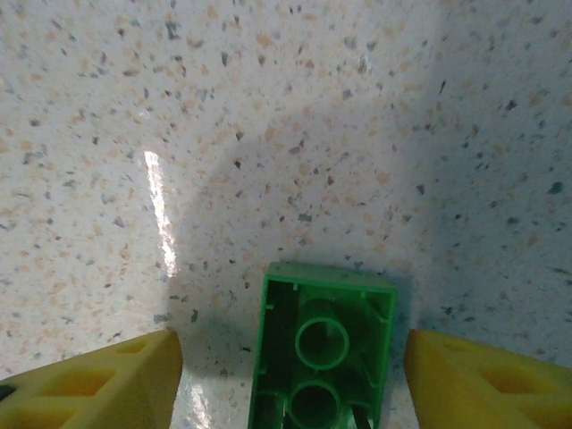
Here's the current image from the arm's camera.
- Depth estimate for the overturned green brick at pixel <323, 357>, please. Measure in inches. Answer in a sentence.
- I'd estimate 3.4 inches.
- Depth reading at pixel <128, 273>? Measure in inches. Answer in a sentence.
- I'd estimate 4.2 inches.
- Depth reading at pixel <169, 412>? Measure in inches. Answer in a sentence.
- It's 3.4 inches away.
